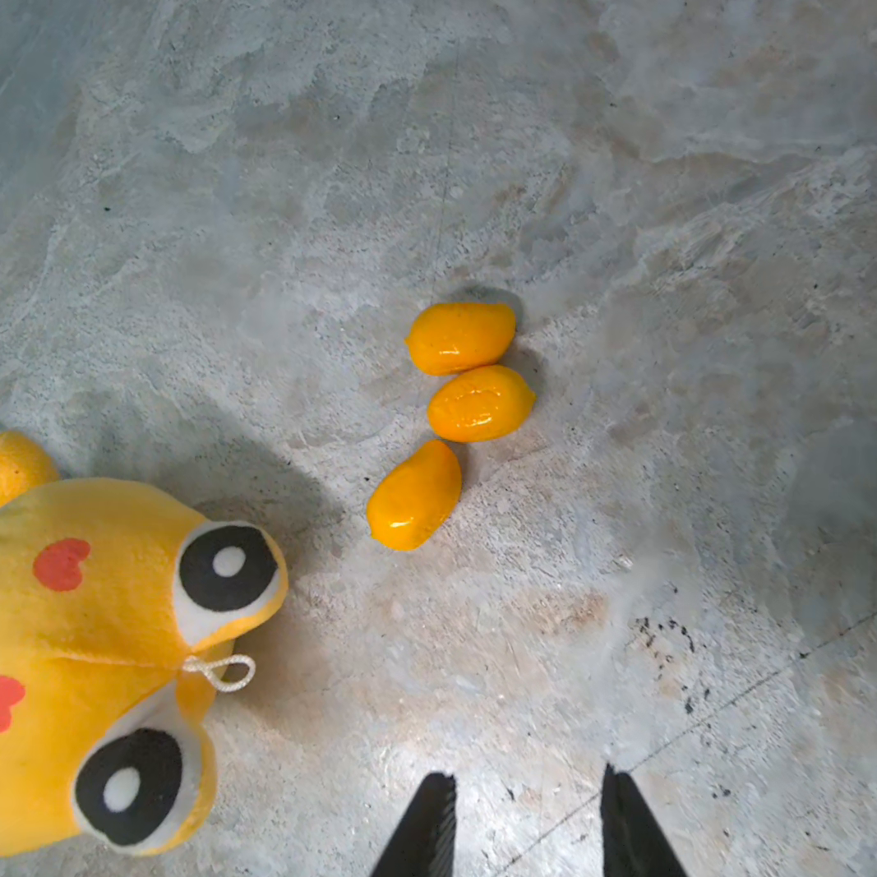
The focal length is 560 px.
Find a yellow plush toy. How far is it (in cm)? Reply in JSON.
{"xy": [15, 645], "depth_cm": 15.3}
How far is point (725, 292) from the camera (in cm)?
19.0
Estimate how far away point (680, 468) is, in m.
0.19
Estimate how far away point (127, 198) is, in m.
0.27
